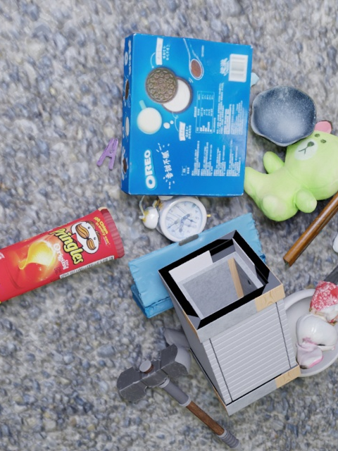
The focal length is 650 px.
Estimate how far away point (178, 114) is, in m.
0.976
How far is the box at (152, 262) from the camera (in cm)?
110.7
